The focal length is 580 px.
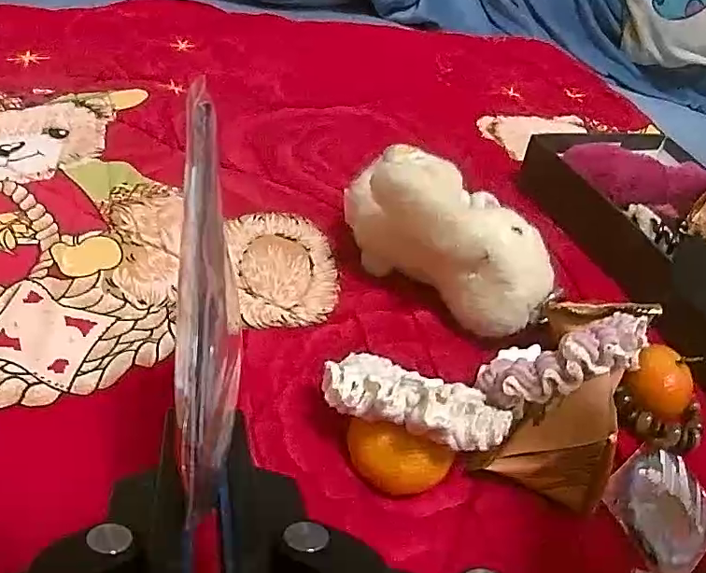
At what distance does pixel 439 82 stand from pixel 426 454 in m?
0.439

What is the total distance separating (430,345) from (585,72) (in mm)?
595

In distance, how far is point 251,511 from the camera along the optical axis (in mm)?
87

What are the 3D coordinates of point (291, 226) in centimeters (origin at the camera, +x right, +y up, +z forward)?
(-3.1, 3.1, 29.4)

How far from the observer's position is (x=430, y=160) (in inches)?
10.14

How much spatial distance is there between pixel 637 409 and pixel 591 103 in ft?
1.575

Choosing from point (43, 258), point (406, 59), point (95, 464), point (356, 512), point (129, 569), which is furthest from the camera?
point (406, 59)

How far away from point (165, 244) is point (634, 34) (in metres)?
0.902

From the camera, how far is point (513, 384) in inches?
7.99

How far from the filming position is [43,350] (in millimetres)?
184

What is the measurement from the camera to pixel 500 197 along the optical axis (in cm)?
38.7

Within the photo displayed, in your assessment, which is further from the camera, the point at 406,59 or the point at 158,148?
the point at 406,59

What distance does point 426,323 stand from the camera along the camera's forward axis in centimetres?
26.4

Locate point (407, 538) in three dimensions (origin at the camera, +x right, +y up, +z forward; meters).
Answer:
(0.022, -0.083, 0.179)

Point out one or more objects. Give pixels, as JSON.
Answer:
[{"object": "clear glossy plastic sleeve", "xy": [204, 271]}]

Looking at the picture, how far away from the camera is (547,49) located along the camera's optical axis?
703 millimetres

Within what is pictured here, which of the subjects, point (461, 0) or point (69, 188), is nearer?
point (69, 188)

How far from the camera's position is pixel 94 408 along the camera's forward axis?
6.89 inches
